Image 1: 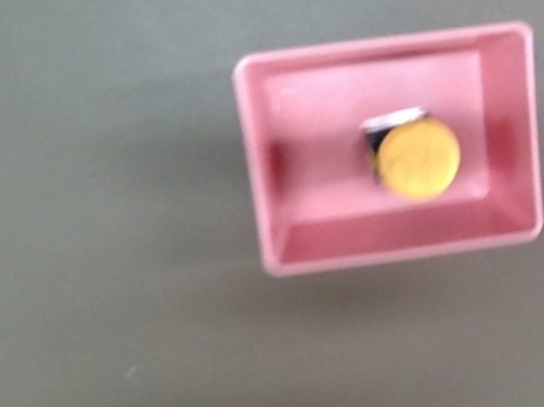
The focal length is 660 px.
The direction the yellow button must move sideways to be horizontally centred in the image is left.
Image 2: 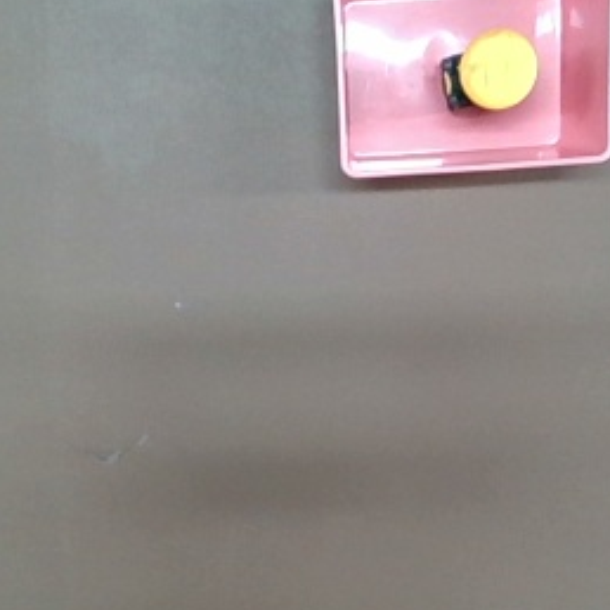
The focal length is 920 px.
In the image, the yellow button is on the right.
